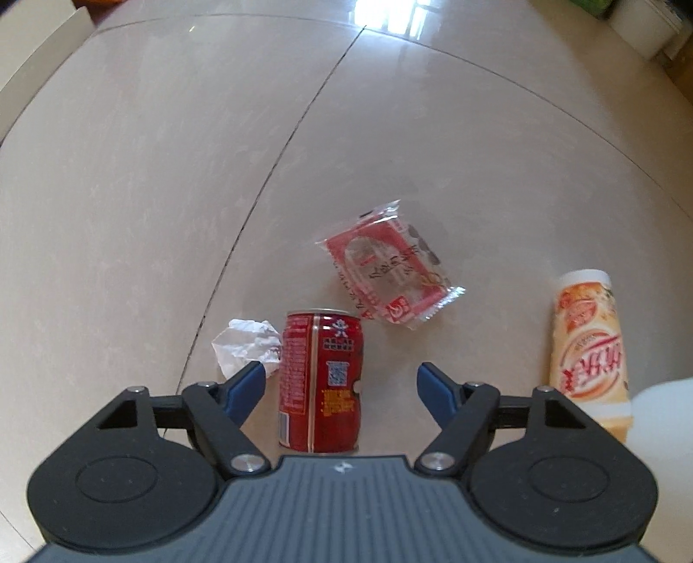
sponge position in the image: Not visible.
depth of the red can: 16.7 cm.
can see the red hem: No.
